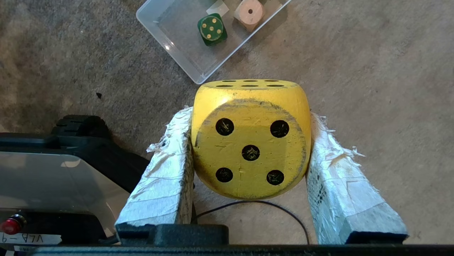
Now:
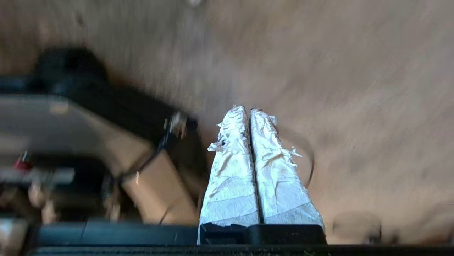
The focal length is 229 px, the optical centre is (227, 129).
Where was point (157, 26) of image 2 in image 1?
[165, 102]
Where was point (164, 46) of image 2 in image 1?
[169, 118]
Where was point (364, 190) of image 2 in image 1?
out of view
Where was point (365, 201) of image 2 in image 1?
out of view
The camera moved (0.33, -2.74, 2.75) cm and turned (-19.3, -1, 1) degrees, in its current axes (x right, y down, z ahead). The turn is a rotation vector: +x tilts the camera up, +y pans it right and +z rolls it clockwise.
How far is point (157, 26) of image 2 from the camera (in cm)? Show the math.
In image 1: (165, 102)
Lens distortion: small
With the camera's turn undone = (165, 102) rotated by (19.3, 1, -1) degrees = (162, 19)
Parallax in y = 19 - 26 = -7 px, too small to triangulate
Depth by eye ≈ 47.1 cm
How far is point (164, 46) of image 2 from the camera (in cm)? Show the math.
In image 1: (169, 118)
Lens distortion: small
With the camera's turn undone = (169, 118) rotated by (19.3, 1, -1) degrees = (168, 38)
Parallax in y = 38 - 46 = -8 px, too small to triangulate
Depth by eye ≈ 49.4 cm
